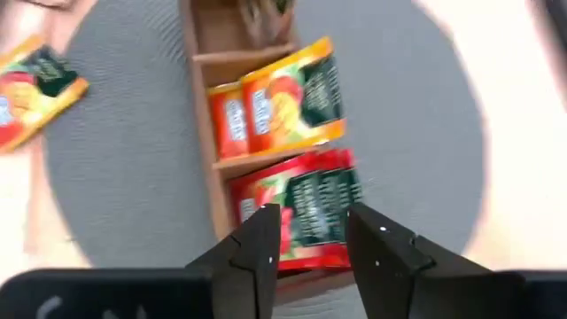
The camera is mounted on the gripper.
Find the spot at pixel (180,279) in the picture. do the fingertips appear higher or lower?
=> higher
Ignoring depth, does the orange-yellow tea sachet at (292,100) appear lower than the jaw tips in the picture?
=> no
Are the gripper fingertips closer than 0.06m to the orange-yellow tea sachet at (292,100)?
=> no
